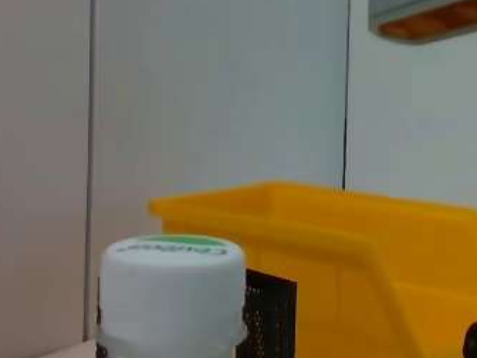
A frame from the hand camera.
Not the length, the width: how wide is the bottle cap? (in cm)

That'd be about 3.1 cm.

what depth is the bottle cap at
(in cm)

Estimated at 17.7 cm.

